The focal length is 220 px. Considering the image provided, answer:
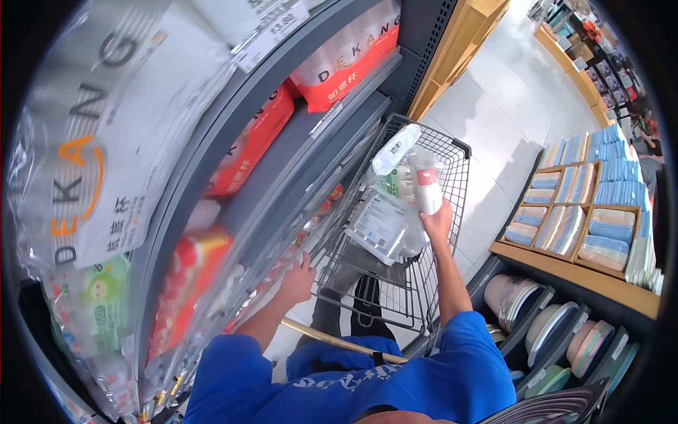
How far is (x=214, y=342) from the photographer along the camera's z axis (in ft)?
1.118

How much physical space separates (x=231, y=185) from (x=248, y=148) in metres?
0.101

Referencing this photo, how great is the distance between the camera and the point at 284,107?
1.392 feet

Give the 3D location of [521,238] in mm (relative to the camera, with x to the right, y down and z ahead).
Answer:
(1357, 132, 1171)

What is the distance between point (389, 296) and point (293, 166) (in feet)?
3.324

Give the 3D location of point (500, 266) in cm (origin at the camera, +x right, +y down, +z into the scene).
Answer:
(119.4, 34.3, 124.0)

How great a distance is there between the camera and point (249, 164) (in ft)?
1.534

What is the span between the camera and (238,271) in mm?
795

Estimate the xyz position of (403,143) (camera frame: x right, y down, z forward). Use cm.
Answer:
(24.9, -28.9, 75.4)

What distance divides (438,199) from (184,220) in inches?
25.53

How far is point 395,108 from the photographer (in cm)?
81.2

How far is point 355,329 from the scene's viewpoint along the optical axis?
0.932m

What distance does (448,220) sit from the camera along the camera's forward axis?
614 mm

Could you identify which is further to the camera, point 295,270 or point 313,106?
point 295,270

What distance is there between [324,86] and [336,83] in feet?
0.124

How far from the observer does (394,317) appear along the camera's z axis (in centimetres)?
114.6

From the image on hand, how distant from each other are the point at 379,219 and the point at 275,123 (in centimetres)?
57.9

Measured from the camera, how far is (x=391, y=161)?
2.438 ft

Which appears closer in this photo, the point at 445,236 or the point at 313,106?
the point at 313,106

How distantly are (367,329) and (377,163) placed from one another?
2.355ft
